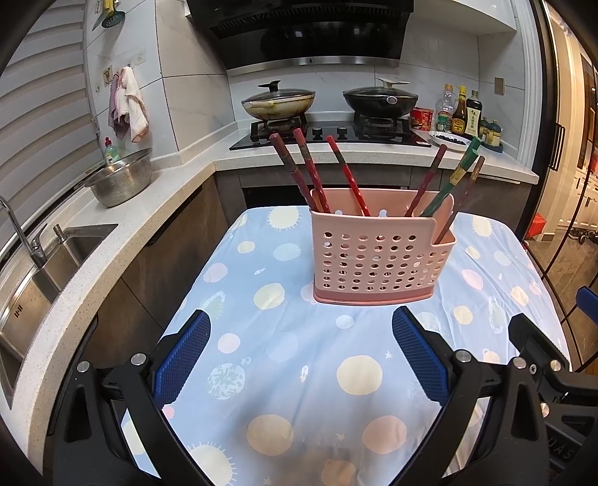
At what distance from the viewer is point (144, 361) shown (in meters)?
0.06

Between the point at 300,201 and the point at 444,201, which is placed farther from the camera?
the point at 300,201

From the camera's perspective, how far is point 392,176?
0.71 meters

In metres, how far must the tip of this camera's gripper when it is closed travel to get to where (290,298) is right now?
0.21

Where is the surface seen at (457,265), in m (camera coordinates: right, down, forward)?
(0.287, 0.041, 0.344)

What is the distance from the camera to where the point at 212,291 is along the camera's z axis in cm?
35.2

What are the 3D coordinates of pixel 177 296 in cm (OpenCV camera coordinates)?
(-34.9, 15.4, 58.5)

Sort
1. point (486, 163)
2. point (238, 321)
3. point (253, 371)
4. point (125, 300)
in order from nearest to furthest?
point (253, 371) < point (238, 321) < point (125, 300) < point (486, 163)

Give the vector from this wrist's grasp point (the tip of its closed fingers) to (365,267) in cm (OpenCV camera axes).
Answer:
(8.0, -0.5, 13.8)

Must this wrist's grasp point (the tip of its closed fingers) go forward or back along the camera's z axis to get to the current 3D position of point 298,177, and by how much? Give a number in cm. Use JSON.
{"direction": "forward", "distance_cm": 7.2}

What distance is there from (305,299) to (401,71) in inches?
49.29

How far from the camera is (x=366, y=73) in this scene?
92.7 centimetres

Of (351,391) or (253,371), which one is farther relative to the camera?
(253,371)

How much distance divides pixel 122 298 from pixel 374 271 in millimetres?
494

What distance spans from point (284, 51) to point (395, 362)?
49.40 inches

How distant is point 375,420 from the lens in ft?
0.60

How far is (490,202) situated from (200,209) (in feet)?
3.61

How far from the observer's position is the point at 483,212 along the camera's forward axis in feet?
2.33

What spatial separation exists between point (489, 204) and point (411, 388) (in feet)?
2.81

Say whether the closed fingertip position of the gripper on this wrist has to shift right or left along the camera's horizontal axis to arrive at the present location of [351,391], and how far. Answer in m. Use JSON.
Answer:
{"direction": "right", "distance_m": 0.060}

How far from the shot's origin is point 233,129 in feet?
3.77

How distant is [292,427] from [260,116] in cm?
97.9

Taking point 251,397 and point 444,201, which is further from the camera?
point 444,201

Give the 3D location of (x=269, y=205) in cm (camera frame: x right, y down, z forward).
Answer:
(-11.0, -14.0, 85.3)

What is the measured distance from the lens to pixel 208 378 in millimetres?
235

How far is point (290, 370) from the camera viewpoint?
245 millimetres

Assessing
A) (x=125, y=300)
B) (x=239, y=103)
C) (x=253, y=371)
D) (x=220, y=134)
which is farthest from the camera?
(x=239, y=103)
